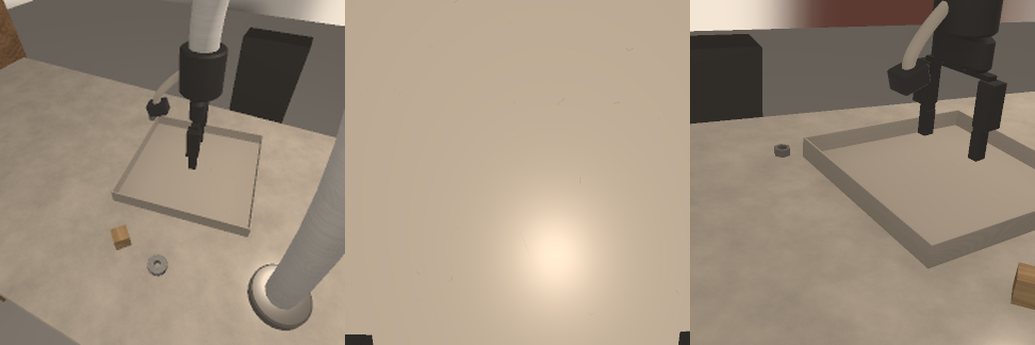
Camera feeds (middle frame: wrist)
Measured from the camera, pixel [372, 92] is 5.1 in away.
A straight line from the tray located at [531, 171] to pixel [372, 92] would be 2.2 in long.
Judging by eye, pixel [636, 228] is 5.5 in from the camera.
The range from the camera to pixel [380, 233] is 5.7 in.
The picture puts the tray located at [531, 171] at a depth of 5.3 in.
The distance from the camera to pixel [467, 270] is 5.8 in.
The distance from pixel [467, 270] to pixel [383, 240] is 1.2 in.
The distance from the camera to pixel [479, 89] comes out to 5.0 in.
